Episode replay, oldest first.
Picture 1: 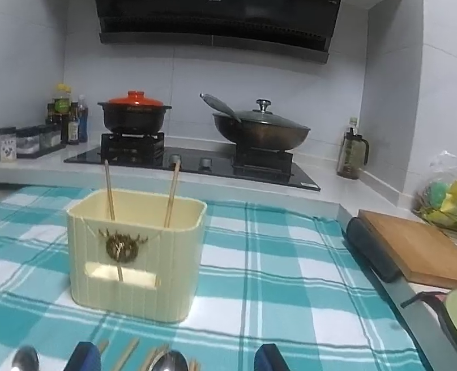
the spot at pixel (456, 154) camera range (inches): 35.7
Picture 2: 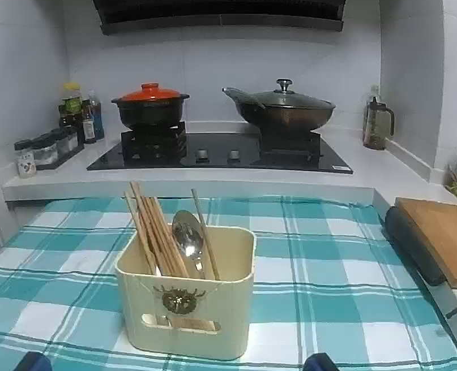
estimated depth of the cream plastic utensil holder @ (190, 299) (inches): 14.2
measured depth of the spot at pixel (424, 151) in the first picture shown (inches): 36.0
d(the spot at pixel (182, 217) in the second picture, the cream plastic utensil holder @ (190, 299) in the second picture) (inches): 5.1
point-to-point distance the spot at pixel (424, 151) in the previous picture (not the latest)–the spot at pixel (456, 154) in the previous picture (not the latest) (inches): 4.8
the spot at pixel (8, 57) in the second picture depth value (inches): 34.6
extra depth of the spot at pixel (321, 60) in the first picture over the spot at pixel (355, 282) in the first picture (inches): 28.1
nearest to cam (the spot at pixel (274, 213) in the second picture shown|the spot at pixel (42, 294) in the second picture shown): spot at pixel (42, 294) in the second picture shown
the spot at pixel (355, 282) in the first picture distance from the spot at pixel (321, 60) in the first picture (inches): 38.8
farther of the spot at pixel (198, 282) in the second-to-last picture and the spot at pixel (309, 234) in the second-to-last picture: spot at pixel (309, 234) in the second-to-last picture
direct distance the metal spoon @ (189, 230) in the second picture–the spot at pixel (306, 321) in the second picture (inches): 8.4
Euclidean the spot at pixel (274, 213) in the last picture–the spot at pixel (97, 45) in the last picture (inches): 39.9
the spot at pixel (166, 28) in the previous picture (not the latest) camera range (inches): 48.0
